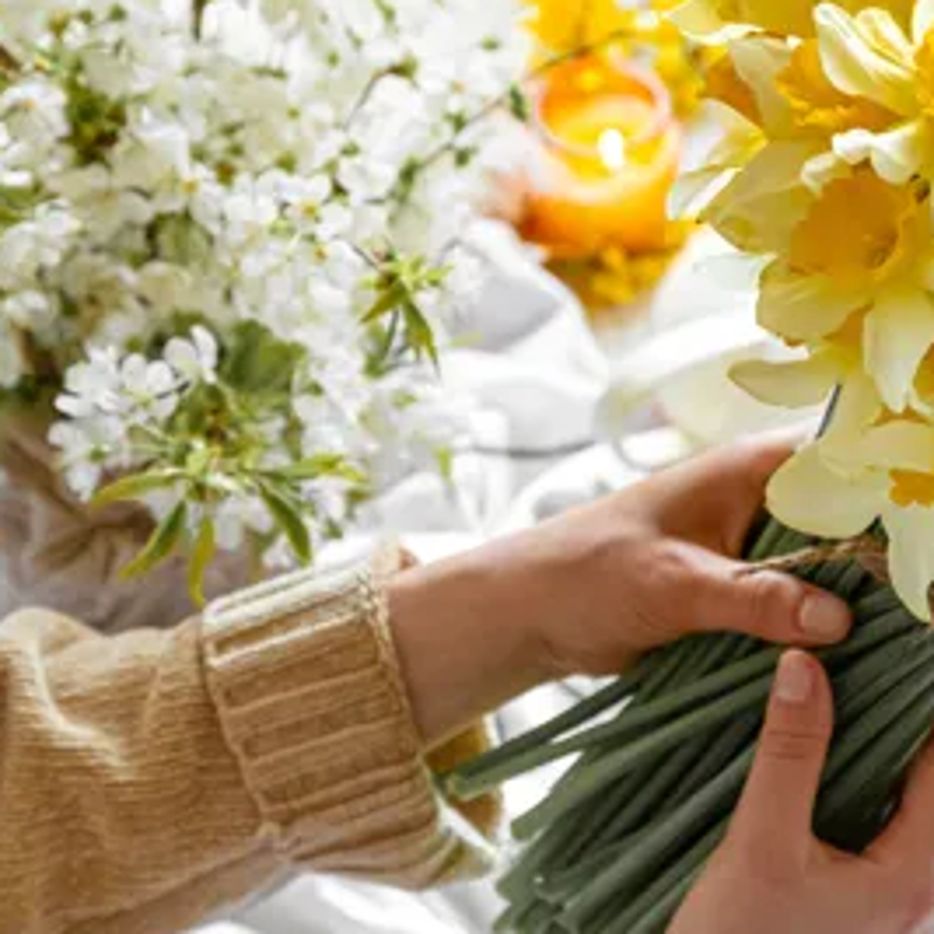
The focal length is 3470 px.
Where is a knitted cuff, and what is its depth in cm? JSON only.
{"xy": [334, 729], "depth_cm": 110.9}
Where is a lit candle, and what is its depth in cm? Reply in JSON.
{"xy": [599, 159], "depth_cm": 151.8}
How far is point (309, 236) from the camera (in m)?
1.08
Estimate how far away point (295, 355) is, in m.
1.11
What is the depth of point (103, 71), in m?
1.08
